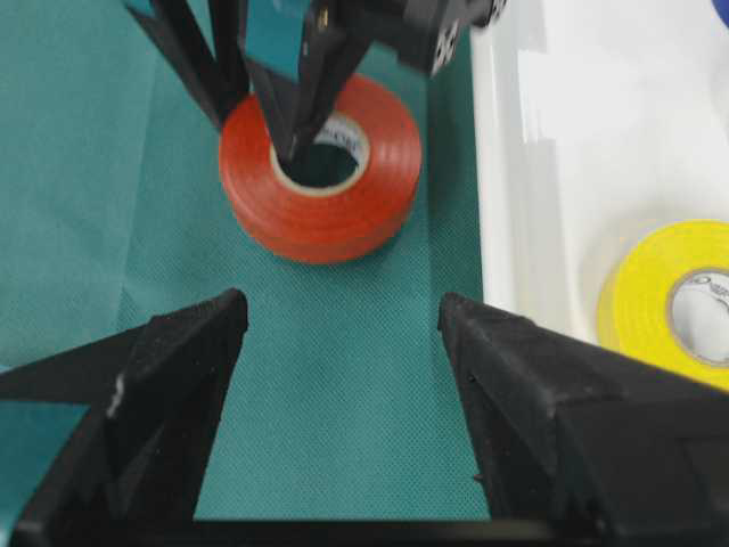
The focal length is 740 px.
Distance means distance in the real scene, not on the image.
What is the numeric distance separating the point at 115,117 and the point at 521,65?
0.174 metres

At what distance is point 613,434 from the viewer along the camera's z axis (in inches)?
3.21

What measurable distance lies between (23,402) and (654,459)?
2.83 inches

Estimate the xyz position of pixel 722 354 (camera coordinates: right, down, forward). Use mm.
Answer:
(135, 27, 275)

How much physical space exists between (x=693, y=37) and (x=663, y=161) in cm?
6.7

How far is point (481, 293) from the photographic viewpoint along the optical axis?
0.287 m

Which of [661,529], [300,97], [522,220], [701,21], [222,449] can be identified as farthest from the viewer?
[701,21]

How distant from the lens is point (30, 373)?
3.84 inches

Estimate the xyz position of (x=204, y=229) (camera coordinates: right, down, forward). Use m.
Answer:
(-0.061, -0.021, 0.292)

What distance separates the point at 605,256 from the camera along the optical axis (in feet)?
0.960

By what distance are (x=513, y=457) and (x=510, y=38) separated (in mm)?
247

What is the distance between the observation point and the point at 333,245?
0.814ft

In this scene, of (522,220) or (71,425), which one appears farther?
(522,220)

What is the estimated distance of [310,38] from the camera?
189 mm

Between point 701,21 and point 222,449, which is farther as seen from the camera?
point 701,21

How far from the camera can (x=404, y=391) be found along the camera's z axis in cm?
27.4

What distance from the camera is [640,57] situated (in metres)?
0.325

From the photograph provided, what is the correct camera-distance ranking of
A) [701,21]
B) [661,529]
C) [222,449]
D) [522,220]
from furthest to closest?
[701,21], [522,220], [222,449], [661,529]

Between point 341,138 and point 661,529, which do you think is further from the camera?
point 341,138

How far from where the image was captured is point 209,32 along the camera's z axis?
0.320 meters

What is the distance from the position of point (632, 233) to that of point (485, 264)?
0.083 m

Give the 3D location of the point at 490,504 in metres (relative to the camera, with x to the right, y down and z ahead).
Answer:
(0.023, 0.038, 0.128)

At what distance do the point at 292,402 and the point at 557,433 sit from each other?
0.186m
